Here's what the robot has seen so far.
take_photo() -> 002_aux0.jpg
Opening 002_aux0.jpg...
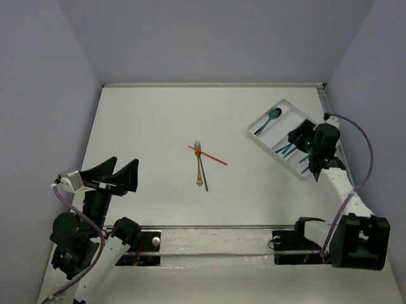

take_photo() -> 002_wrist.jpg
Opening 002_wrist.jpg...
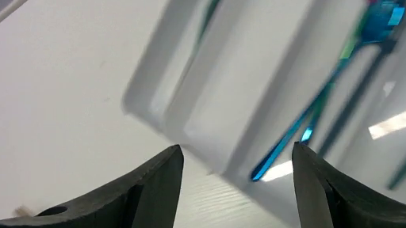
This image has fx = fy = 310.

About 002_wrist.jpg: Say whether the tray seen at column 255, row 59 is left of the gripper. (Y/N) N
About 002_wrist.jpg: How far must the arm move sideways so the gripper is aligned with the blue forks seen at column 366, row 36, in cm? 10.3 right
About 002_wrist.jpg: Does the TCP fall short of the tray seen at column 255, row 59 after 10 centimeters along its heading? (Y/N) Y
